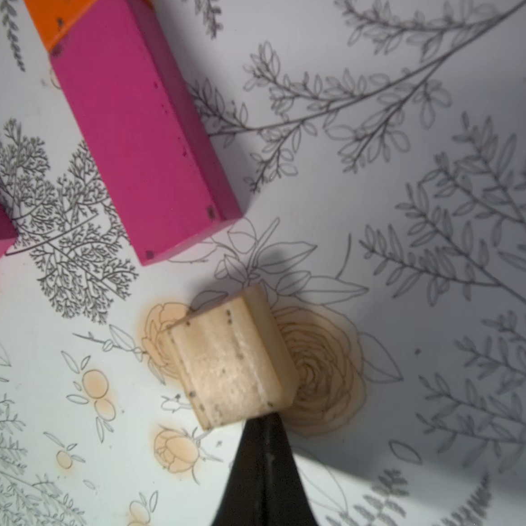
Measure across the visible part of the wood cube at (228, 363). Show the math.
Real size ≈ 3.1 cm
Edge pixels: (182, 384), (283, 340)
Size in the image = sqrt((283 - 182)^2 + (384 - 340)^2) = 110 px
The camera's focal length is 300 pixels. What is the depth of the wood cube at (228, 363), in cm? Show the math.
Depth = focal length * real size / size in the image = 300 * 3.1 / 110 = 8.5 cm
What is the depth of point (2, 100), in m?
0.11
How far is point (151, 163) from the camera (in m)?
0.08
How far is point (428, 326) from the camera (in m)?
0.08
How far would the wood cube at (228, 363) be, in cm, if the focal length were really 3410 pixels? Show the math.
Depth = focal length * real size / size in the image = 3410 * 3.1 / 110 = 96.1 cm
